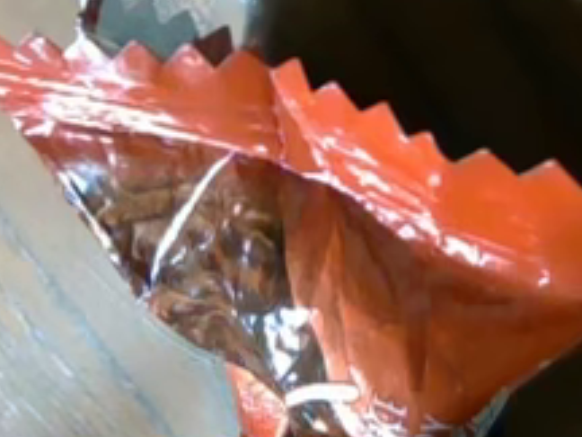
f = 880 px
For the point at 12,25 versus the point at 184,311, the deeper object is the point at 12,25.
The extra depth of the point at 49,379 over the point at 418,308 is 8.3 cm.
Relative to the camera, the point at 383,182 sits at a depth of 6.7 cm.
From the lens, the point at 179,381 is about 12.3 cm away.
Judging by eye, the point at 265,432 is 8.1 cm from the camera.
In the real scene, the point at 49,379 and the point at 265,432 are separated by 7.7 cm, point to point.
The Euclidean distance from the point at 184,311 to the point at 383,182 measures 2.2 cm.
